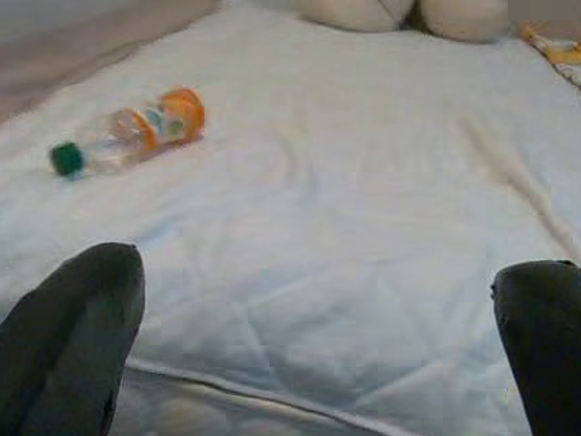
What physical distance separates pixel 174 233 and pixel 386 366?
211 mm

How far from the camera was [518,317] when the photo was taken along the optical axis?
9.2cm

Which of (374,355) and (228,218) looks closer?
(374,355)

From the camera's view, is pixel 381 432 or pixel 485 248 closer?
pixel 381 432

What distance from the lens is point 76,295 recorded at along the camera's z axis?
0.252ft

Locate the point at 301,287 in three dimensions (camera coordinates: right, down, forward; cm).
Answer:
(0.9, 5.7, 44.7)

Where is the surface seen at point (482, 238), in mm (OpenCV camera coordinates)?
(182, 21, 524)

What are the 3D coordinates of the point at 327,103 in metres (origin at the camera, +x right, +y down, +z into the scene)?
(0.054, -0.165, 0.807)

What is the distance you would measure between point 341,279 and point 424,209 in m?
0.153

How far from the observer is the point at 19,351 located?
0.210 feet

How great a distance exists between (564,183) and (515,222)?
13.8cm

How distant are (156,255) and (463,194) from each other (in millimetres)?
337

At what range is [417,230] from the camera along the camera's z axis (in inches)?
20.61

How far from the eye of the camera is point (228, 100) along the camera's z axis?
777 millimetres

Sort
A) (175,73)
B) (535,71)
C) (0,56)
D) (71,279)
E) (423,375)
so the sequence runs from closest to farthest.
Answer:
(71,279) < (423,375) < (0,56) < (175,73) < (535,71)

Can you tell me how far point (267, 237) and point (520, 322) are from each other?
40.1cm

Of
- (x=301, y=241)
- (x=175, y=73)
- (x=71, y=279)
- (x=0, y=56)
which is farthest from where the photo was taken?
(x=175, y=73)

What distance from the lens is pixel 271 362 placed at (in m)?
0.425

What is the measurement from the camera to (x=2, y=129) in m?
0.607

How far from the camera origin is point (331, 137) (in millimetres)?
697

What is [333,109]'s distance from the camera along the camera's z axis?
787 millimetres

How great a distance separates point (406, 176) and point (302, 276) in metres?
0.228

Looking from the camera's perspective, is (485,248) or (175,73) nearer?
(485,248)
